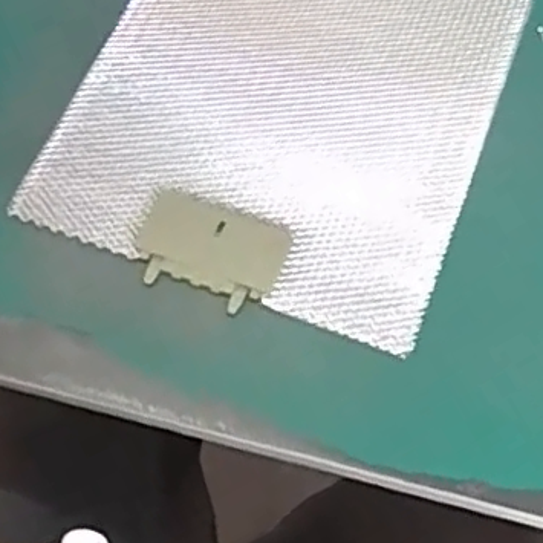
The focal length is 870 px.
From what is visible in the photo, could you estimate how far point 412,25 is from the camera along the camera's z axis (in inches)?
22.49

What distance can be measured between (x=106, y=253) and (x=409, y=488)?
0.703 feet

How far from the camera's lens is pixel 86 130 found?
0.54 meters

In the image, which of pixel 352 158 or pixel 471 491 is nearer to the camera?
pixel 471 491

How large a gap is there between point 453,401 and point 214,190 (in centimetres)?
18.6

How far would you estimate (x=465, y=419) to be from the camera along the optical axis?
18.06 inches

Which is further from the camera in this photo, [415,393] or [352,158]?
[352,158]

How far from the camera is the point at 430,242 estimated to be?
499 mm

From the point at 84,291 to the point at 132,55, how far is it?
0.16 metres

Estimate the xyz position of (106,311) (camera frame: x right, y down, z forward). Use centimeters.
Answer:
(-9.4, 2.3, 49.8)

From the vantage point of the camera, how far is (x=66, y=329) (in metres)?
0.49

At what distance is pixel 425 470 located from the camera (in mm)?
455

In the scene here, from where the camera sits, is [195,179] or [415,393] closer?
[415,393]

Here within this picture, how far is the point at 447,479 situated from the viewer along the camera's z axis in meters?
0.45

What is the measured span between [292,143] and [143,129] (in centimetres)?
9.4

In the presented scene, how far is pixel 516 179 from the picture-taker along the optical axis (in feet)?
1.70

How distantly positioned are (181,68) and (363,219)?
158mm

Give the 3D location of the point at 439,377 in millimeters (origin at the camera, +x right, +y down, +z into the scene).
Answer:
(90, 56, 467)

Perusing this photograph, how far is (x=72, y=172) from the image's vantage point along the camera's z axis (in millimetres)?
525

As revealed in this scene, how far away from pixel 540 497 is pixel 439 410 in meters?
0.07

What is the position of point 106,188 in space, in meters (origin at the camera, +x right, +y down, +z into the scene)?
(-0.099, -0.050, 0.520)
